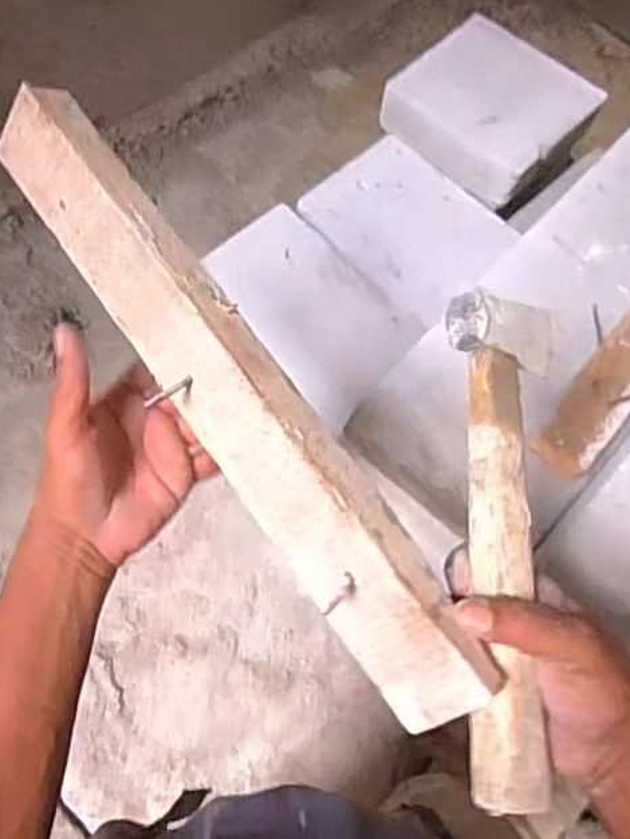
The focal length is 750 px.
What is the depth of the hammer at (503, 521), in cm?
39.9
